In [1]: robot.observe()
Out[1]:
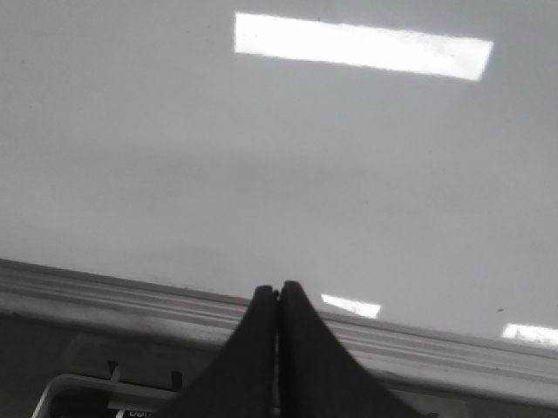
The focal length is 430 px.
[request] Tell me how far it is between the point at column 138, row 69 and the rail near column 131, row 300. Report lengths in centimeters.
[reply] Approx. 9.6 cm.
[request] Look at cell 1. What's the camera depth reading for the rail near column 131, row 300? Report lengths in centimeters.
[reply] Approx. 16.1 cm.
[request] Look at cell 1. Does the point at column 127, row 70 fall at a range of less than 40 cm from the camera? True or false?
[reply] True.
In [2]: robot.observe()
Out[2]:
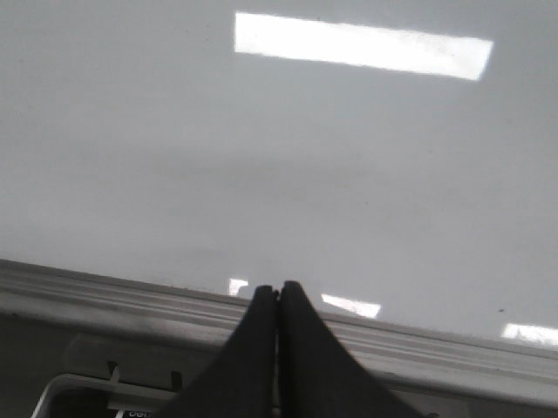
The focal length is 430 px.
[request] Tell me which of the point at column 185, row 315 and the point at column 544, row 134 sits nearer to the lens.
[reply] The point at column 185, row 315.
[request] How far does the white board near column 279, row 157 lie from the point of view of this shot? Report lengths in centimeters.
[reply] Approx. 18.4 cm.
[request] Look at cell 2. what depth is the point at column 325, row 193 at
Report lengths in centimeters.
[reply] Approx. 18.5 cm.
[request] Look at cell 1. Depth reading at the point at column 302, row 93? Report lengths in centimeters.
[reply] Approx. 18.3 cm.
